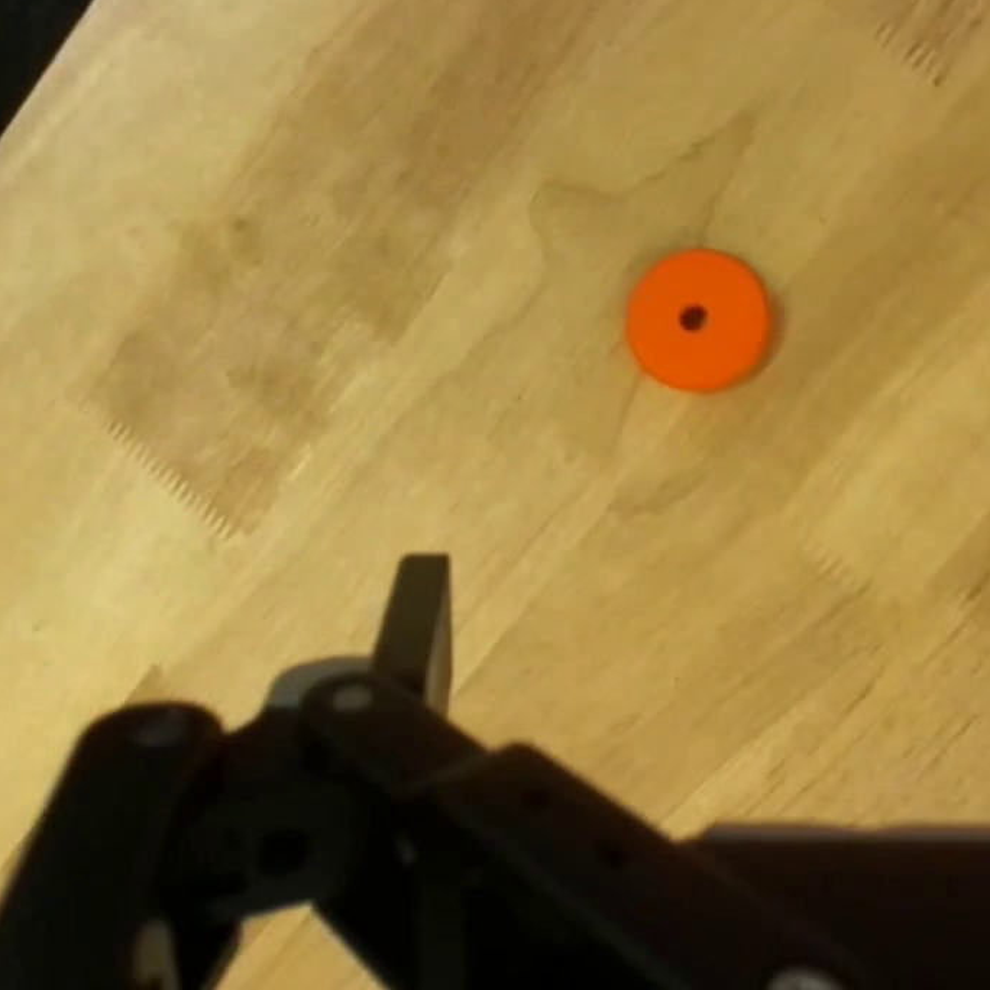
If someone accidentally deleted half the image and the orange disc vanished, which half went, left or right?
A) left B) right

B

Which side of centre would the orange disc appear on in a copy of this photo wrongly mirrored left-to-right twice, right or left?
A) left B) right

B

